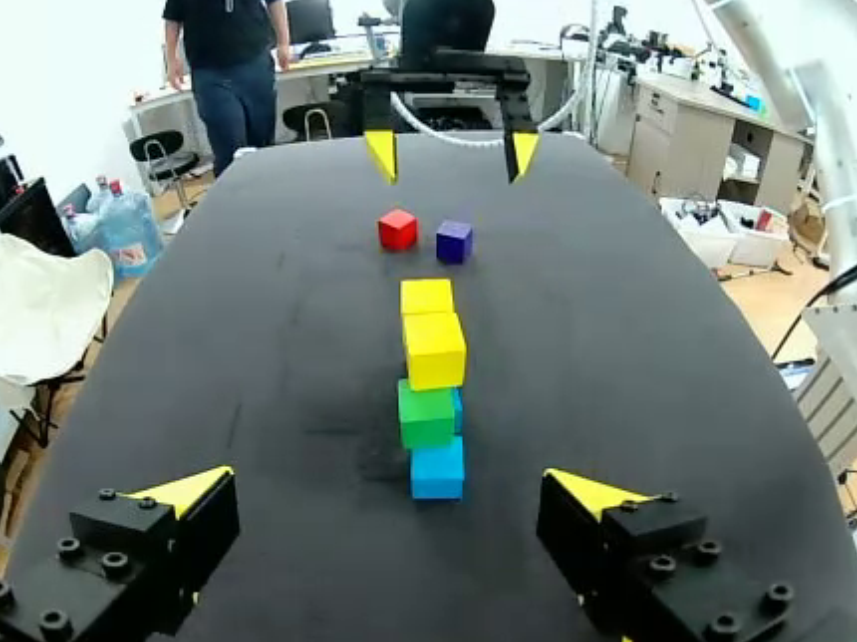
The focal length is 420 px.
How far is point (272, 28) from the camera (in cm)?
139.0
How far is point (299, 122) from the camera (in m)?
1.829
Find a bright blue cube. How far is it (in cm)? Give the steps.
Pixel: (435, 467)
Opposite edges: (411, 467), (463, 467)
Size in pixels = 463 − 411 = 52 px
Real size ≈ 3.0 cm
Depth = focal length × real size ÷ size in pixels = 420 × 3.0 ÷ 52 = 24.2 cm
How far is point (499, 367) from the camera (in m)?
0.321
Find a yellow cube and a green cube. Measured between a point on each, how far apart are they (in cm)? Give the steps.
Yellow cube: pixel (431, 333), depth ≈ 22.8 cm
Green cube: pixel (427, 413), depth ≈ 22.4 cm
Offset across the image ≈ 4.3 cm
Depth offset = 22.8 − 22.4 = 0.4 cm
Distance = √(offset across the image² + depth offset²) = √(4.3² + 0.4²) = 4.3 cm
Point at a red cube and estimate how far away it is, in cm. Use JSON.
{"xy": [399, 228], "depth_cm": 43.1}
